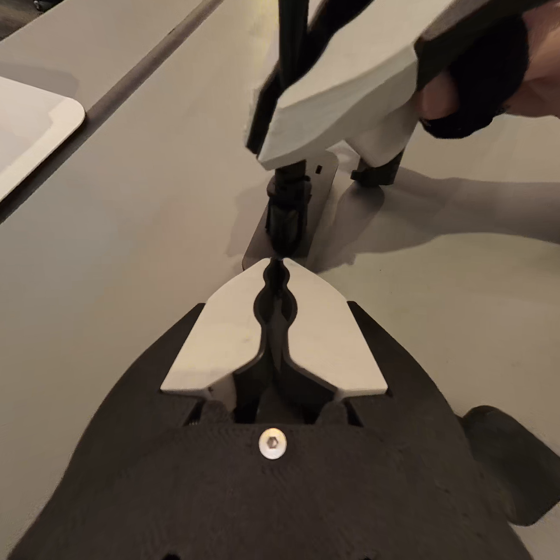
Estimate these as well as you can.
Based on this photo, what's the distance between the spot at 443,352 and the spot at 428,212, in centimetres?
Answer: 11.3
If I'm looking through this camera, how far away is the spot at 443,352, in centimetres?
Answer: 15.4
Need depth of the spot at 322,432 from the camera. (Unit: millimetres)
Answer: 52
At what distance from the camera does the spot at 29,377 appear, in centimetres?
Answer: 14.0
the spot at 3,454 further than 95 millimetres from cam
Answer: yes
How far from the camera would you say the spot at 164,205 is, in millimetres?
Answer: 189
